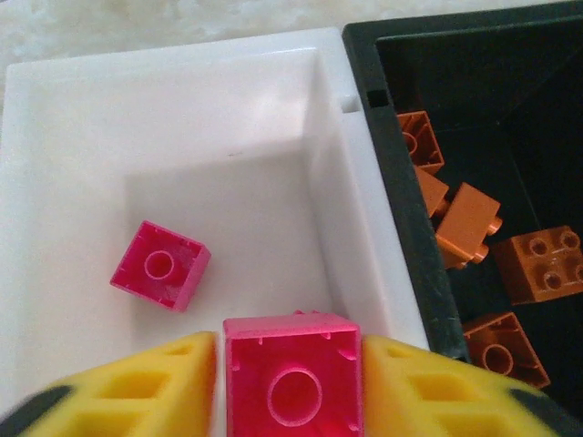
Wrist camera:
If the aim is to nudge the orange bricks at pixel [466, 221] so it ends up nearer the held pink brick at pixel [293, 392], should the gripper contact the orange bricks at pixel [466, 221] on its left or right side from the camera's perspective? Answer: Right.
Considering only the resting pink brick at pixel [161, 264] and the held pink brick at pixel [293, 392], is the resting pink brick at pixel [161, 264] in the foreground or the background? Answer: The background.
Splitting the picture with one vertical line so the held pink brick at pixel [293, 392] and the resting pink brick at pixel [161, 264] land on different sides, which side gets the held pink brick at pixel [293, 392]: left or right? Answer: Right.
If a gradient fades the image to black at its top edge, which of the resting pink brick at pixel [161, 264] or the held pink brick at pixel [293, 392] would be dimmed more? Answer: The resting pink brick.
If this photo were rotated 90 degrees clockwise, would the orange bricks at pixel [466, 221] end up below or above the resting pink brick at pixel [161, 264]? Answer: Below.
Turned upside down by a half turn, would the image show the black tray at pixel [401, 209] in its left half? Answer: Yes.
